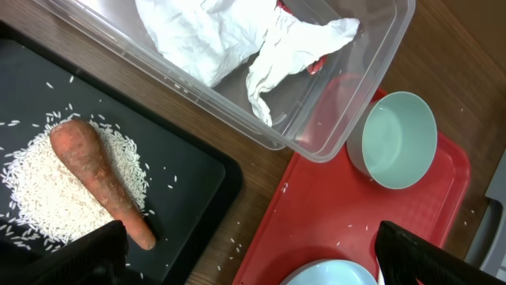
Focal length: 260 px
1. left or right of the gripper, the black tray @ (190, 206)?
left
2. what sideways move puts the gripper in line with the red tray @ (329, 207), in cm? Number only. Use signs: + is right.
10
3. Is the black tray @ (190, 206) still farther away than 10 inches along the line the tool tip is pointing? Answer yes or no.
No
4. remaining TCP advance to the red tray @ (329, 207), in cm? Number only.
20
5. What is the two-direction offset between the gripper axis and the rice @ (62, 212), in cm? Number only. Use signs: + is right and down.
(-19, 10)
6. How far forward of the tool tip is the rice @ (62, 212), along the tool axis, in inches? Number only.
5
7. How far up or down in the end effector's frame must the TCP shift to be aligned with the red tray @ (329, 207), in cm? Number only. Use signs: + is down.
15
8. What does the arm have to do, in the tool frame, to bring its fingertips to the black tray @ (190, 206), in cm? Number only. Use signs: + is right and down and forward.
(-7, 12, 16)
